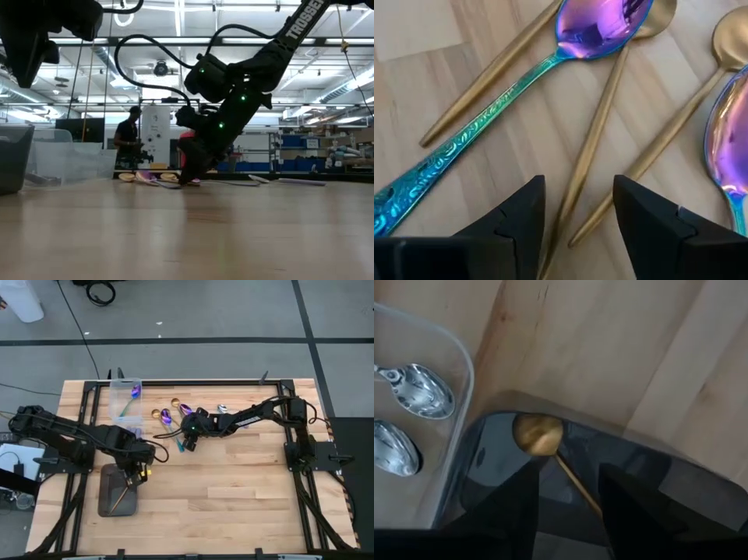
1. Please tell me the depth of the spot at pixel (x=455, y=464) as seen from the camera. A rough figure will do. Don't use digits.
Two hundred thirty-six millimetres
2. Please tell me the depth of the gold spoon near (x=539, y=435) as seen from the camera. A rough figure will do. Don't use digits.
Two hundred twenty-nine millimetres
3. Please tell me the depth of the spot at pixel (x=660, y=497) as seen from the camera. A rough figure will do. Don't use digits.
Seventy-six millimetres
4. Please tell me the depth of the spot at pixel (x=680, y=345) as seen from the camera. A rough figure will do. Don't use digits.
Two hundred forty millimetres
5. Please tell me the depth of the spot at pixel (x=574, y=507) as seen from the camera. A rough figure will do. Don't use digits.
Two hundred sixty-nine millimetres
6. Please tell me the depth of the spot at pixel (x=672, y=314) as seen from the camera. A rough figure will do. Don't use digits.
Two hundred thirty-one millimetres
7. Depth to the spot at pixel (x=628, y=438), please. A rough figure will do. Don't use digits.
Two hundred fifty-five millimetres
